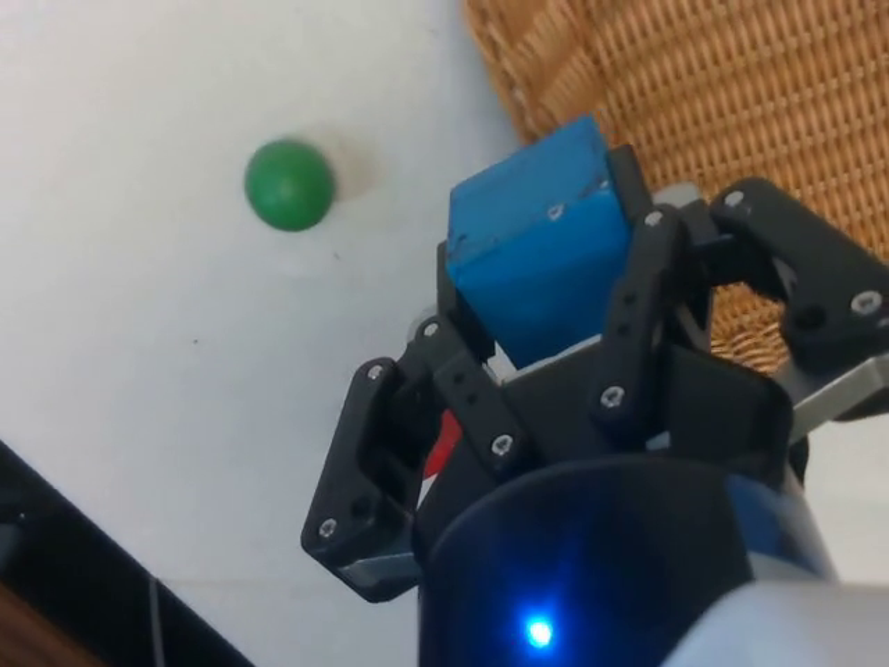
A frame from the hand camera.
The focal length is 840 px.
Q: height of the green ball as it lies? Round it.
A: It's 4 centimeters tall.
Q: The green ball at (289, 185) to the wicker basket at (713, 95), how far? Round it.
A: Around 20 centimeters, point to point.
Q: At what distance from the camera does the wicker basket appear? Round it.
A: The wicker basket sits about 38 centimeters away.
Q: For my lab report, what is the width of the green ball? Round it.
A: Something like 4 centimeters.
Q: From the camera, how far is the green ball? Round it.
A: 40 centimeters or so.
